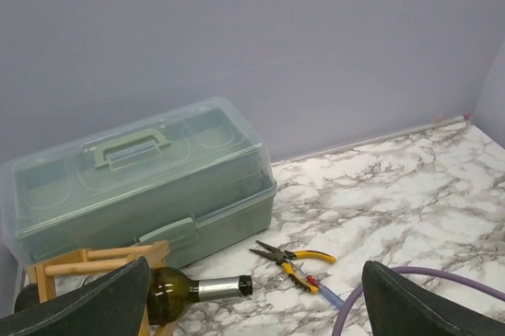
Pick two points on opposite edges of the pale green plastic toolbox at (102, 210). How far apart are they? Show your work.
True size ≈ 40.3 cm
Edges: (5, 241), (268, 160)
Size in the image = √((268 − 5)² + (241 − 160)²) = 275 px
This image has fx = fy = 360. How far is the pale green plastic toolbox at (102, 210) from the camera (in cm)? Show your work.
Depth = focal length × true size / size in the image = 360 × 40.3 / 275 = 52.8 cm
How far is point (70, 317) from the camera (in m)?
0.090
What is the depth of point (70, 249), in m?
0.533
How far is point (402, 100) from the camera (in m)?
0.885
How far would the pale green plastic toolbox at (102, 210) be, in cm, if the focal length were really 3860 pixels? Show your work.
Depth = focal length × true size / size in the image = 3860 × 40.3 / 275 = 565.7 cm
